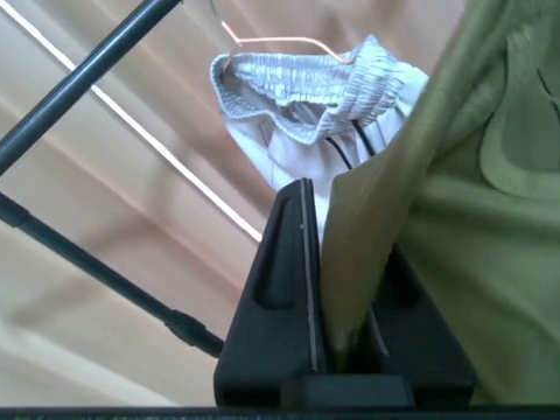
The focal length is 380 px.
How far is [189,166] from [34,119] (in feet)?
0.873

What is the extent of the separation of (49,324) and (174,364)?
0.242m

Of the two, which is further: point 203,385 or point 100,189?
point 203,385

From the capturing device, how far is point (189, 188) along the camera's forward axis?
629 millimetres

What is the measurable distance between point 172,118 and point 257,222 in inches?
9.53

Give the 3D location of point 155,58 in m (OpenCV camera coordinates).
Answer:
(-0.173, -0.212, 0.533)

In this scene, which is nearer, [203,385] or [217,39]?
[217,39]

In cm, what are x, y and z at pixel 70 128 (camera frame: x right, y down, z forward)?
(-28.3, -11.0, 52.0)

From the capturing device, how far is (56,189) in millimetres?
555

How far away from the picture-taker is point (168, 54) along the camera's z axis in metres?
0.538

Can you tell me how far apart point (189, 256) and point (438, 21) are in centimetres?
60.1

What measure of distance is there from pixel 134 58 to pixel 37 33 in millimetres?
112

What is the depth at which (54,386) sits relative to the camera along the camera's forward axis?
659mm

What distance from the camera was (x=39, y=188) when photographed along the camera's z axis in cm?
55.0

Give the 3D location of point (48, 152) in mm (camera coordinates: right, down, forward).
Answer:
(-316, -79, 525)

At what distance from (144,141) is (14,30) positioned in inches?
7.70

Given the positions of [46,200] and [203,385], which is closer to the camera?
[46,200]

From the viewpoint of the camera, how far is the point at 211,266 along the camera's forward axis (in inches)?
27.02

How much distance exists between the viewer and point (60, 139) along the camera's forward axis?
0.520 m

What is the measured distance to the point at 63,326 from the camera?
0.640 m

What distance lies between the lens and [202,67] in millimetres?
571
